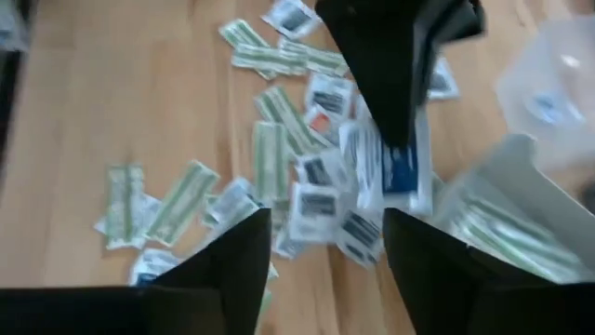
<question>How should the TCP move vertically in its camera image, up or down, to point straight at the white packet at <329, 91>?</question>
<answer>Shift up, then it points at the white packet at <329, 91>.</answer>
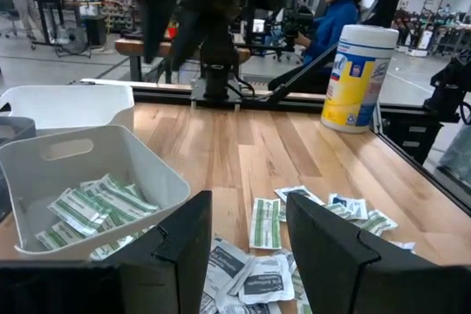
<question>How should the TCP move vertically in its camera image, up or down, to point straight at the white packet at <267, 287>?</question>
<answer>Shift down, then it points at the white packet at <267, 287>.</answer>
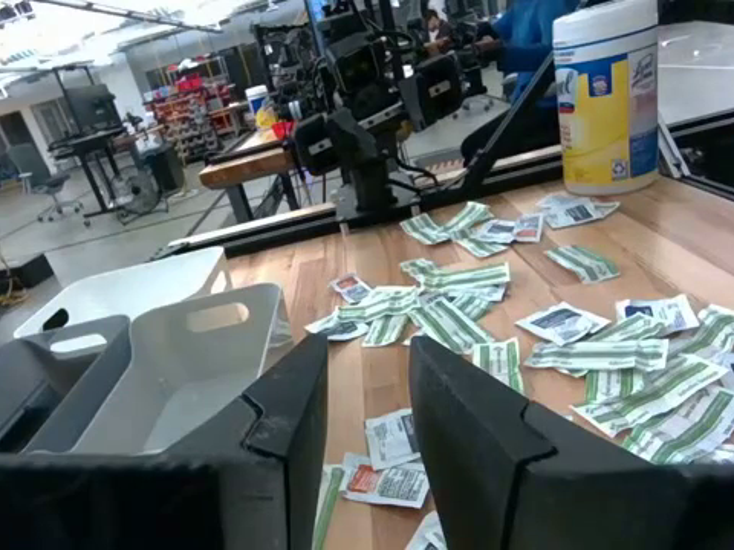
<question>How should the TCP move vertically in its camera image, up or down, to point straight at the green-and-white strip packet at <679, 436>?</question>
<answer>Shift down, then it points at the green-and-white strip packet at <679, 436>.</answer>
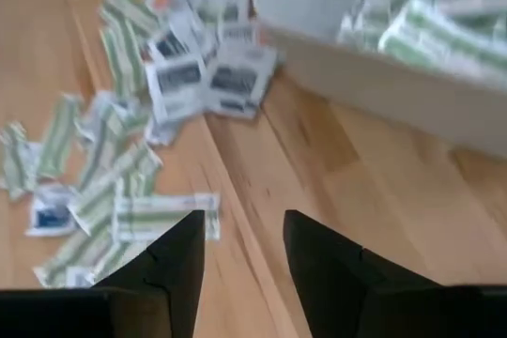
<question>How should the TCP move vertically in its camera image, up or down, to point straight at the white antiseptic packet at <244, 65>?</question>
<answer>Shift up, then it points at the white antiseptic packet at <244, 65>.</answer>
